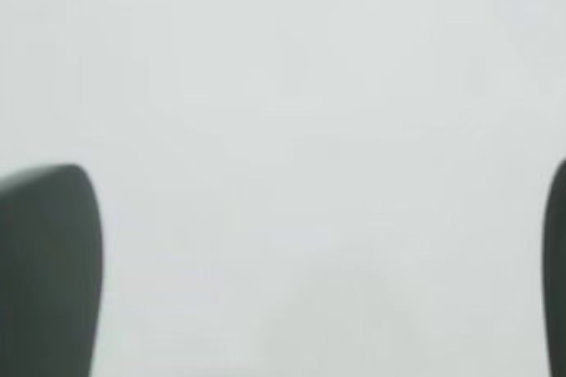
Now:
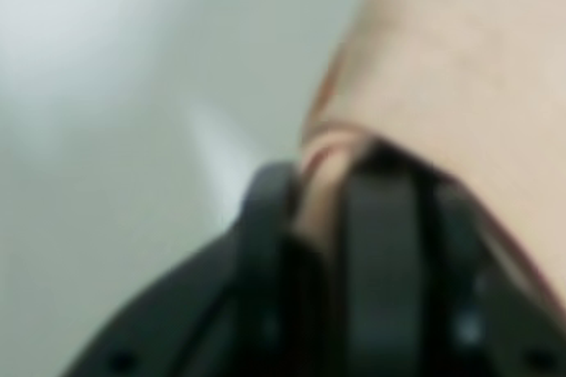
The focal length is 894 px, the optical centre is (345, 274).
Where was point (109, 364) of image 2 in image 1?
on the gripper
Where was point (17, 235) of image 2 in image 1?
out of view
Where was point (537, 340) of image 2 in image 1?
on the gripper
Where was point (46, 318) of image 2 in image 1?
out of view
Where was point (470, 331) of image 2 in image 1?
on the gripper
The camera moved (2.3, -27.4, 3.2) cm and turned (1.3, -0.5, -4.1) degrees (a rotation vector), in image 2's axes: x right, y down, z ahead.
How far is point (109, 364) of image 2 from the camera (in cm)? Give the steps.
Same point in image 1: it moves with the camera, so can't triangulate
Depth: about 8.7 cm
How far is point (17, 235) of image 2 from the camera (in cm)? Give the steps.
Same point in image 1: out of view, so can't triangulate
Depth: about 22.4 cm
